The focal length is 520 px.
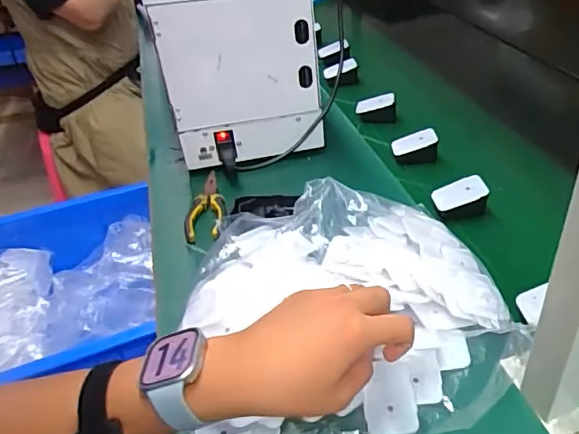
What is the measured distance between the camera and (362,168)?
2.673ft

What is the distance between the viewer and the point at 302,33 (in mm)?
705

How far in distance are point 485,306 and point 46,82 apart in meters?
1.356

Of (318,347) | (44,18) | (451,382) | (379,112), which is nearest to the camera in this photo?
(318,347)

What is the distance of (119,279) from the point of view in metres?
0.855

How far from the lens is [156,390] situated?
13.82 inches

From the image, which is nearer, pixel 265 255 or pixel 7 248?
pixel 265 255

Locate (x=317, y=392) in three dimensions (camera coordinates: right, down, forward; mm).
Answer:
(20, 119, 358)

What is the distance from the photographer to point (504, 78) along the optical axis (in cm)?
236.8

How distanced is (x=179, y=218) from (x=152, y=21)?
25.6cm

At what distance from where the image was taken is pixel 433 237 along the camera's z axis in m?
0.586

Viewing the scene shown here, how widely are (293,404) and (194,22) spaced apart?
511 mm

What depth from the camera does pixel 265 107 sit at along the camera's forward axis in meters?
0.764

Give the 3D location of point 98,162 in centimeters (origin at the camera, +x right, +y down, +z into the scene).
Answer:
(-52.4, -15.5, 151.2)

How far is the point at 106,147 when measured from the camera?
1.473 m

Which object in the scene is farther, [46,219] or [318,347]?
[46,219]

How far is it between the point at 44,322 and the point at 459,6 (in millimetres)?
1358

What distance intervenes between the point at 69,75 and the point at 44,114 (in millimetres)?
169

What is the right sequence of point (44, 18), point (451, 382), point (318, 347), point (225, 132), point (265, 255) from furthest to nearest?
point (44, 18)
point (225, 132)
point (265, 255)
point (451, 382)
point (318, 347)

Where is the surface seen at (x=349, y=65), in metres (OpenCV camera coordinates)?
(0.125, -0.310, 1.044)

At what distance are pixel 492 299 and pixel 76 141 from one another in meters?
1.316

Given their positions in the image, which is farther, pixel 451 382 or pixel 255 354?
pixel 451 382

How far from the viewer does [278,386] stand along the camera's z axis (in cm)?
35.7
